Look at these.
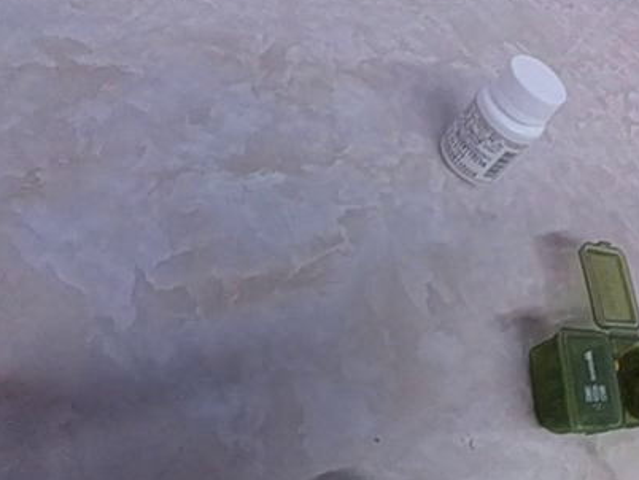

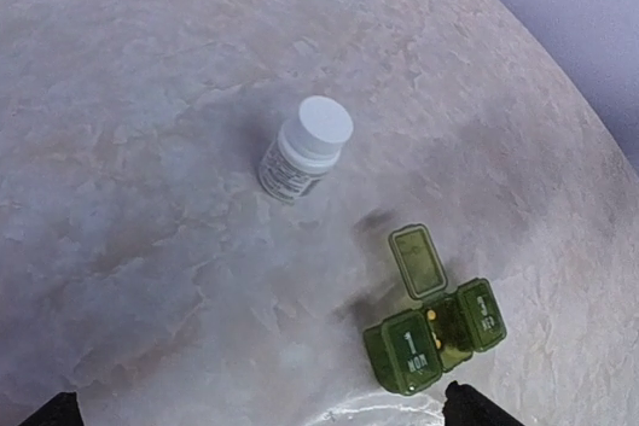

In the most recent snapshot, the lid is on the right.
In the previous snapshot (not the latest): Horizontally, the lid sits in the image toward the right.
